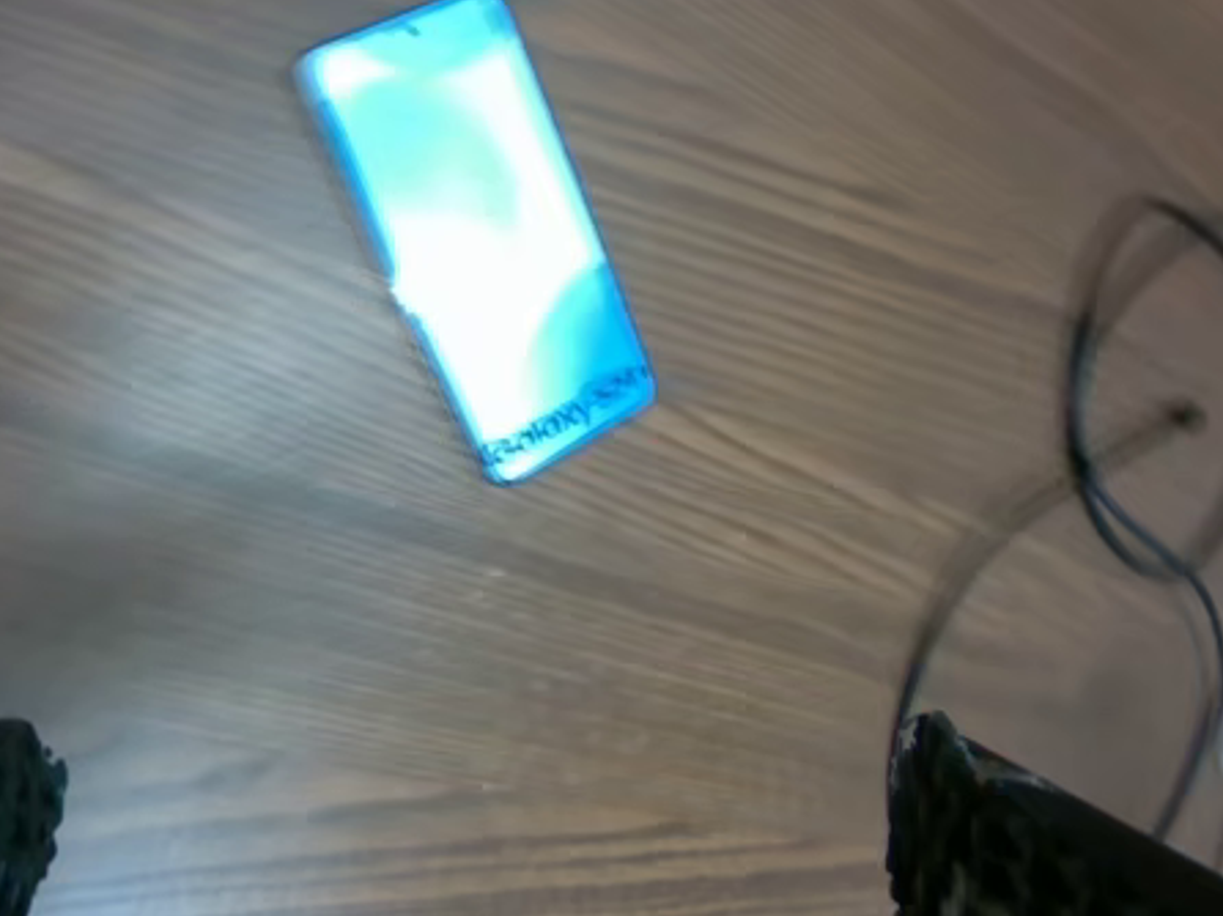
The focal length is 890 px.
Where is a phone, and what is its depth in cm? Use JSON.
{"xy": [423, 97], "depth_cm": 29.3}
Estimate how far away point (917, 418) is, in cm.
40.6
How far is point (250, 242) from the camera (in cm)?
28.3
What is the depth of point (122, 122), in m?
0.27
